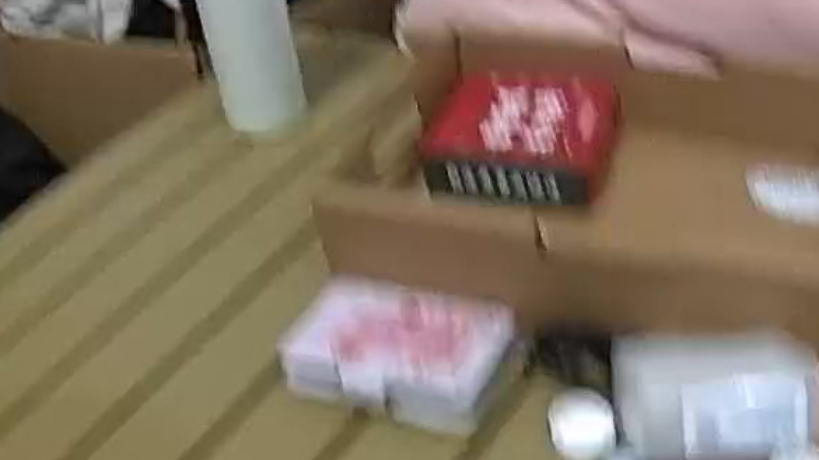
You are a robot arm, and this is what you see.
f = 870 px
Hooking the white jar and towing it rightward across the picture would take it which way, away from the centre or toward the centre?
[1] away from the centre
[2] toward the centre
[1]
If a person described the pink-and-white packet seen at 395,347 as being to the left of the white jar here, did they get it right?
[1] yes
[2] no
[1]
